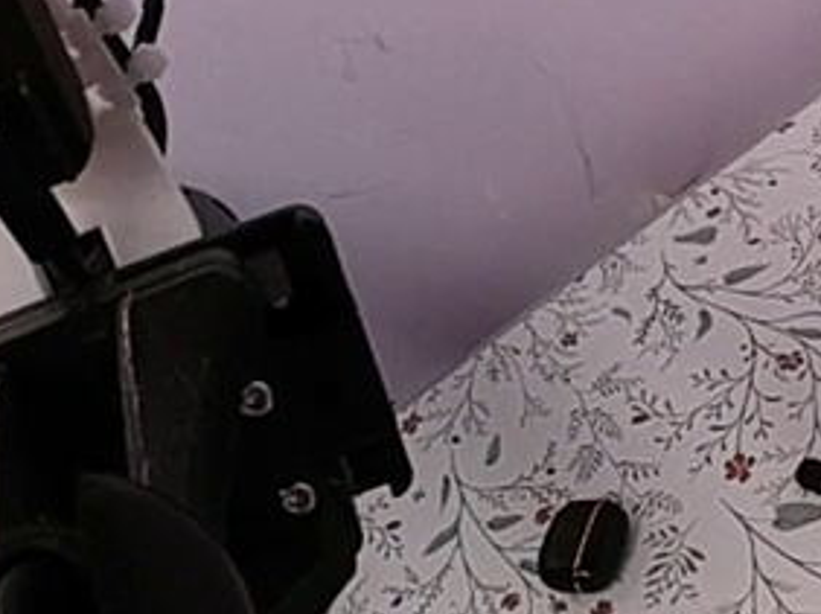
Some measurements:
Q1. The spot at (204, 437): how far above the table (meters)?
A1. 0.327

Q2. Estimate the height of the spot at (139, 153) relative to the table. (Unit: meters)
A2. 0.350

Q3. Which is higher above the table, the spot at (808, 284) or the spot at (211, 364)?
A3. spot at (211, 364)

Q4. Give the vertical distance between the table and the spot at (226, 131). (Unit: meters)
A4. 0.215

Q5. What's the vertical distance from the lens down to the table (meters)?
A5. 0.395

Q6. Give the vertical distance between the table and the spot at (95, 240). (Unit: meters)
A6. 0.342

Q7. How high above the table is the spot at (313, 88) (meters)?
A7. 0.202

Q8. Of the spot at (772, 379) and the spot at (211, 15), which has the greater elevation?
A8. spot at (211, 15)

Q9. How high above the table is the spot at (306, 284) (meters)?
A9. 0.314

